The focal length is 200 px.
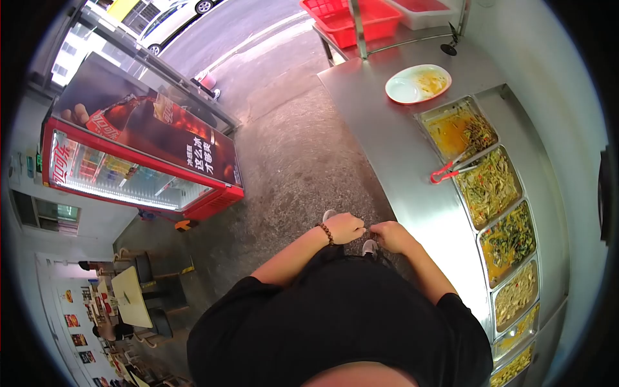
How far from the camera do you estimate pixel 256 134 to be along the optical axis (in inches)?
71.13

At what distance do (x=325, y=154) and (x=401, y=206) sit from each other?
1050 mm

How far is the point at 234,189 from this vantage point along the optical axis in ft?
4.91

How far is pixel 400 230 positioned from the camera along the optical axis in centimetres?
45.8

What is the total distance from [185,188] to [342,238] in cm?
162.0

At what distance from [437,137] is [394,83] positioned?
27.0 centimetres

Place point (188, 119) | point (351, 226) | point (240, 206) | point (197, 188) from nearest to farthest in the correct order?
point (351, 226)
point (188, 119)
point (197, 188)
point (240, 206)

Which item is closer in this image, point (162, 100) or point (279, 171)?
point (162, 100)

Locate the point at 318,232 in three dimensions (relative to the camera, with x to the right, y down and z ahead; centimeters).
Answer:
(1.9, 8.6, 45.9)

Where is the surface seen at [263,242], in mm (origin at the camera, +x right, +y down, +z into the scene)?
(-396, 390, 1598)

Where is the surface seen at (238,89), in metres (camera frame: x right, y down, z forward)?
(-0.893, -1.330, 2.099)

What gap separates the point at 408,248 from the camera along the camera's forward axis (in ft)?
1.41

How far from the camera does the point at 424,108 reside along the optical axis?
2.131 ft

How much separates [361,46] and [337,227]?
780mm

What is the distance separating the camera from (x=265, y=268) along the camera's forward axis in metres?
0.41

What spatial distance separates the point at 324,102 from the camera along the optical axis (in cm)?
166.9

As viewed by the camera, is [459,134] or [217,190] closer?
[459,134]

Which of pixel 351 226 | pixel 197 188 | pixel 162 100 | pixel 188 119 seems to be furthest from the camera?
pixel 197 188

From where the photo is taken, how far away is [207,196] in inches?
56.70

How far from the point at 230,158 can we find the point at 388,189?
1.47m

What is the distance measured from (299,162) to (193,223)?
1.35m

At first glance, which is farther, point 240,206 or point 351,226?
point 240,206

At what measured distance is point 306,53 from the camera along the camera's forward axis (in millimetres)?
1900
